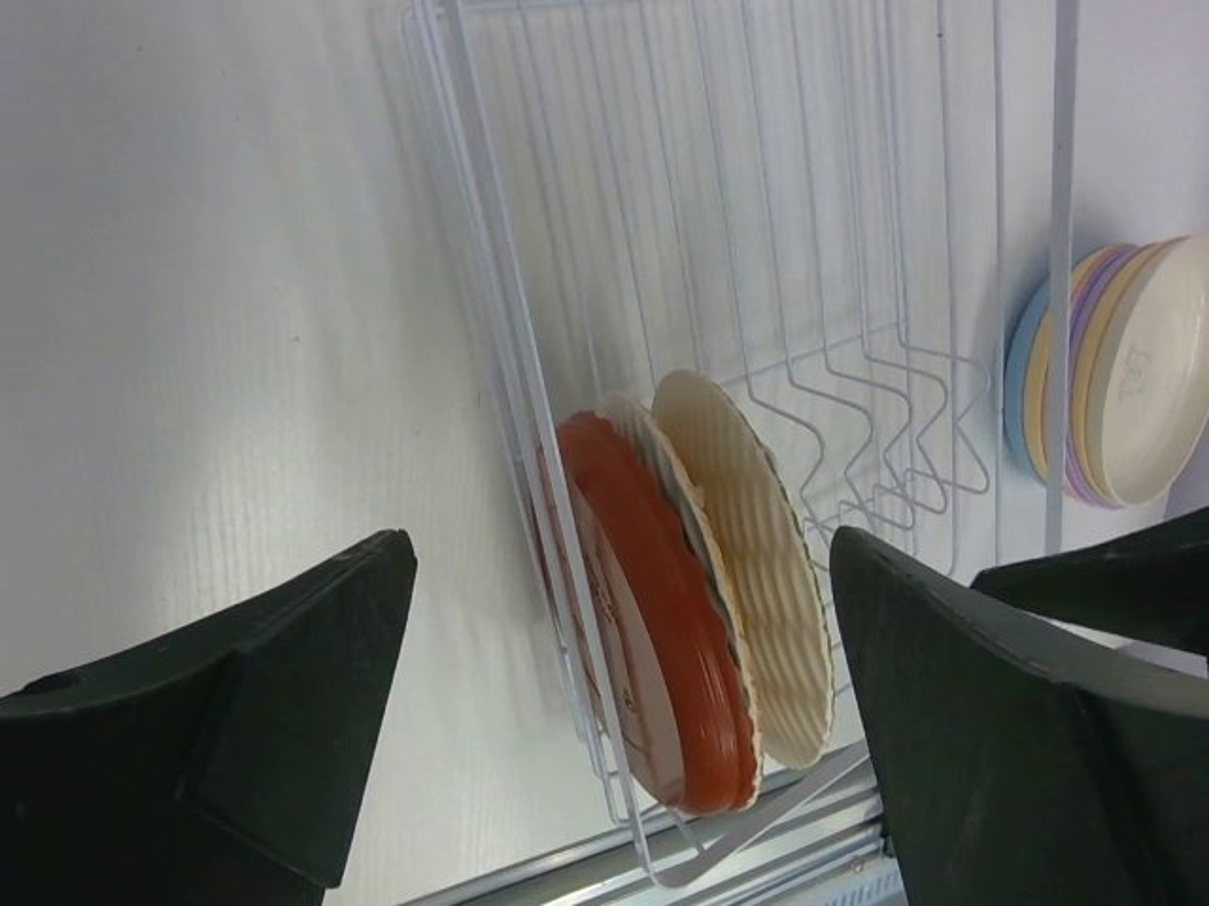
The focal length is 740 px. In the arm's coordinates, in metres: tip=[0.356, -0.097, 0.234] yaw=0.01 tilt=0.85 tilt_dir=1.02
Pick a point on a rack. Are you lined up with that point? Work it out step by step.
Rack: pixel (745, 193)
Going straight down, the gripper lands at: (374, 423)
Offset right in the image ~ 0.207 m
Offset up in the image ~ 0.115 m
Image right, in the arm's axes = (cos(yaw), sin(yaw)) = (cos(0.01), sin(0.01)) = (1.000, 0.010)
Image up, in the arm's axes = (-sin(yaw), cos(yaw)) = (-0.010, 1.000)
Move = offset right * image right + offset up * image up = 0.207 * (1.000, 0.010) + 0.115 * (-0.010, 1.000) = (0.206, 0.117) m
Target = tip + move = (0.356, -0.097) + (0.206, 0.117) = (0.562, 0.020) m
Distance to move = sqrt(0.206**2 + 0.117**2) = 0.237 m
Lined up (within 0.02 m)? 0.237 >= 0.02, so no
